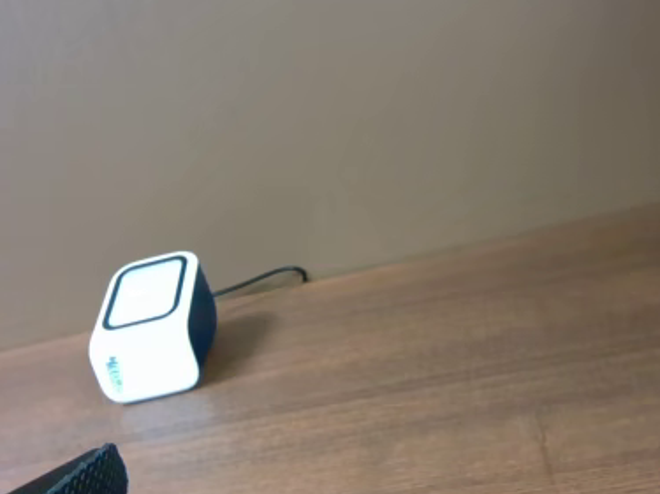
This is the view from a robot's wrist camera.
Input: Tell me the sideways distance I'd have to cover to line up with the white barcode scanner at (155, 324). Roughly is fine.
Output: left by 21 centimeters
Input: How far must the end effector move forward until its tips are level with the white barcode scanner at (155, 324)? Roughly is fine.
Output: 35 centimeters
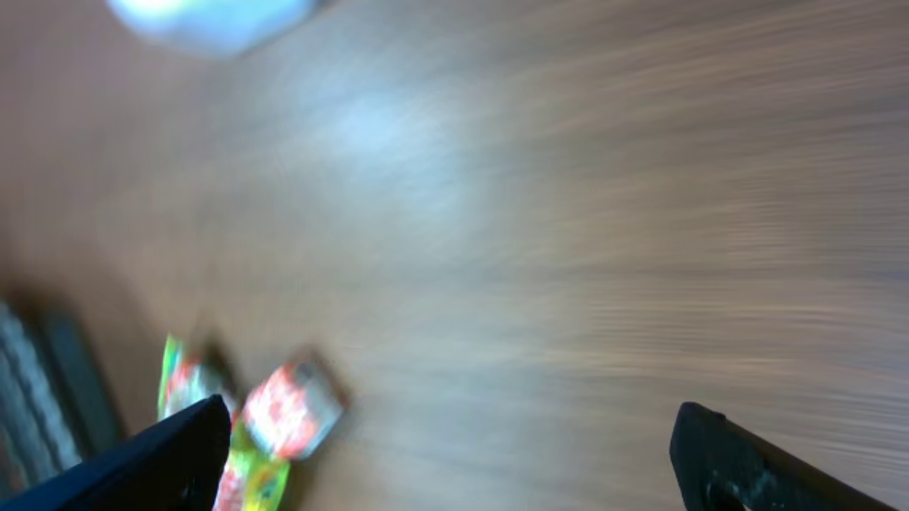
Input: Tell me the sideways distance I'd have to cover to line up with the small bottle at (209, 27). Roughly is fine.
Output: left by 13 centimeters
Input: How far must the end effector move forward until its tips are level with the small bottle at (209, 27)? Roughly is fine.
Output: 20 centimeters
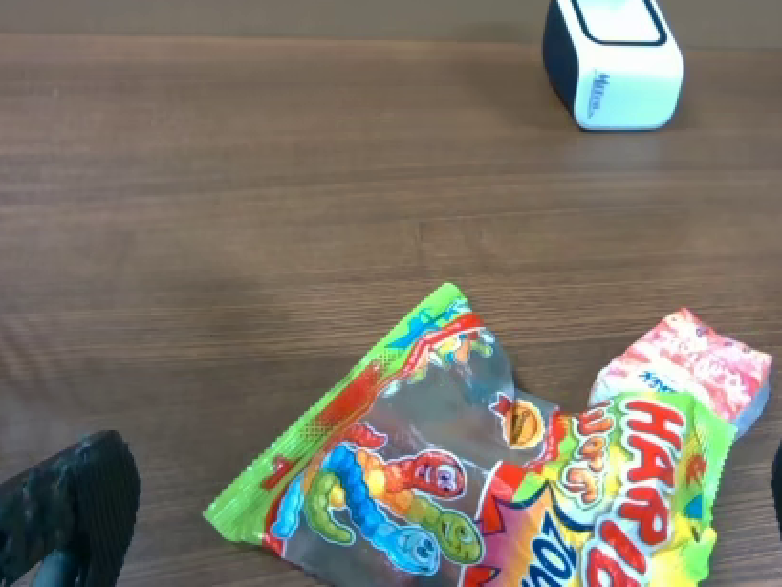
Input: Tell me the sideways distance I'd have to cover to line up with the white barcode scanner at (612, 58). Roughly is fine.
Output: right by 11 centimeters
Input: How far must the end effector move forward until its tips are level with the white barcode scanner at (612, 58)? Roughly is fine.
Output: 41 centimeters
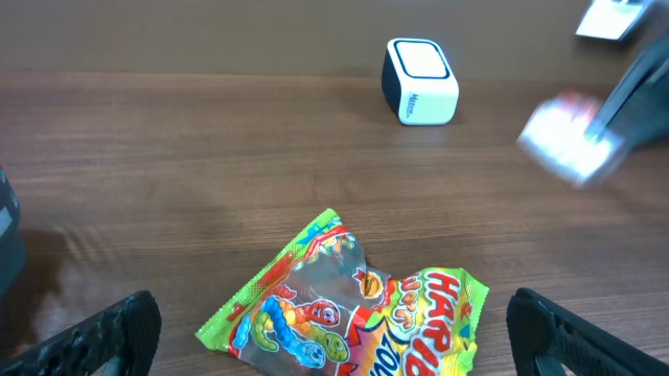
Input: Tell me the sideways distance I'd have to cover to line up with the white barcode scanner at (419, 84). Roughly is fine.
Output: right by 11 centimeters
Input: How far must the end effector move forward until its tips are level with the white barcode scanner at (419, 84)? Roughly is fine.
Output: 41 centimeters
